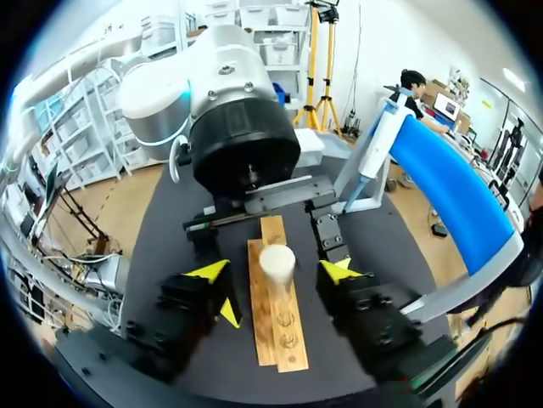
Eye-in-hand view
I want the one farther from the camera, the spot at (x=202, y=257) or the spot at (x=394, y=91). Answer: The spot at (x=394, y=91) is the farther one.
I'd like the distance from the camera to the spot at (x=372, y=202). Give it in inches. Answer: Roughly 16.0 in from the viewpoint.
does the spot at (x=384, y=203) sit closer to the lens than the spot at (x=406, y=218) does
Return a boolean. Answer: true
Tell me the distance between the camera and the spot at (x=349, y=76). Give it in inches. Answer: Somewhere near 72.8 in.
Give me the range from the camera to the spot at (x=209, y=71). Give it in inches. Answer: 5.6 in from the camera.
